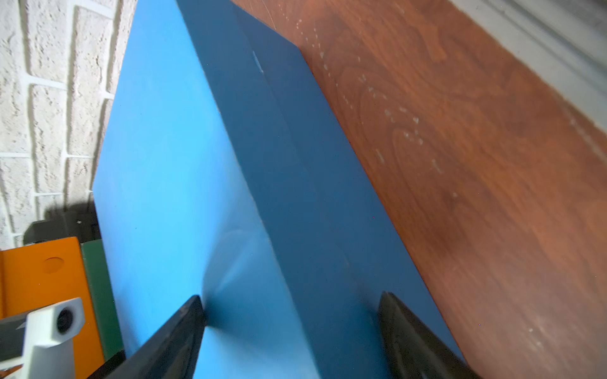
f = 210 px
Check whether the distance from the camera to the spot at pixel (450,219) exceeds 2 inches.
Yes
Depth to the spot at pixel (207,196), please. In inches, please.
About 3.6 inches
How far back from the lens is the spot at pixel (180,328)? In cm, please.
About 7.7 centimetres
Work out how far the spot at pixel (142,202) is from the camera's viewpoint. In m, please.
About 0.143 metres
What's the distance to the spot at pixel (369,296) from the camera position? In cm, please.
About 9.6 centimetres
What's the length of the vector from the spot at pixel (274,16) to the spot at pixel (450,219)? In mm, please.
About 215 millimetres
